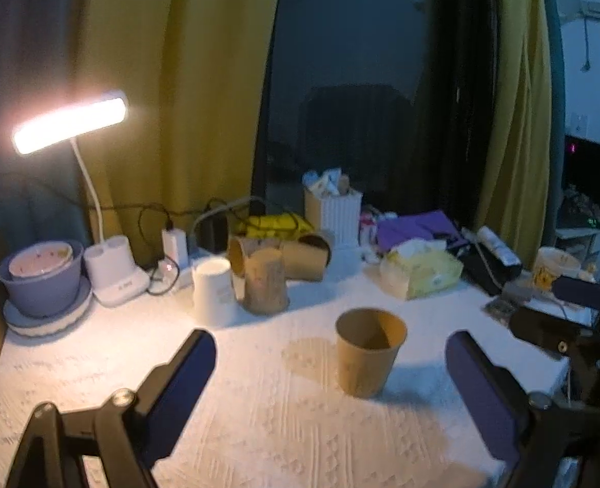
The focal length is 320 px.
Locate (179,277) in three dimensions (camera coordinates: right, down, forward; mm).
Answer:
(-206, 56, 506)

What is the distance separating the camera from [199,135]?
510 millimetres

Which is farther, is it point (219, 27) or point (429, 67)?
point (429, 67)

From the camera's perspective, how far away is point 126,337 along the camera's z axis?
0.375 metres

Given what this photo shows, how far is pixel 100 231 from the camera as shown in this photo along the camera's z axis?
0.456m

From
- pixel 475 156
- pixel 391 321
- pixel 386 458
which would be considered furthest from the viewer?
pixel 475 156

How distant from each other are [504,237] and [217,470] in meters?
1.179

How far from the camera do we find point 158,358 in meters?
0.348

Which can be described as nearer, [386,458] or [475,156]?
[386,458]

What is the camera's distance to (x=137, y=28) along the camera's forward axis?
36.7 cm

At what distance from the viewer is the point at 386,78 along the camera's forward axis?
0.926m

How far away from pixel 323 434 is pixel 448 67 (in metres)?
1.258

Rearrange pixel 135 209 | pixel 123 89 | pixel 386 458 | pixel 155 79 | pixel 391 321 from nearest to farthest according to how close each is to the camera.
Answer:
pixel 386 458
pixel 391 321
pixel 123 89
pixel 155 79
pixel 135 209

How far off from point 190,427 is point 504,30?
1.368 m

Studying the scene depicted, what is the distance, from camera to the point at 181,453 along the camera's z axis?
23.1 cm

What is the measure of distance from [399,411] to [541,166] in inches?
43.47

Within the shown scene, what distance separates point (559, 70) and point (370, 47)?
0.767 m

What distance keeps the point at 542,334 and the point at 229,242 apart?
0.512 meters

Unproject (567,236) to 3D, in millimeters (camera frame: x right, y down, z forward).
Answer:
(1061, -38, 919)

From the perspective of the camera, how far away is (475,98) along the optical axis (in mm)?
965

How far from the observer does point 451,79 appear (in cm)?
97.7

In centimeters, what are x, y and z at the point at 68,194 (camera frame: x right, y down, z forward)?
(-38.6, -8.3, 41.1)

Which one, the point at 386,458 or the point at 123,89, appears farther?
the point at 123,89
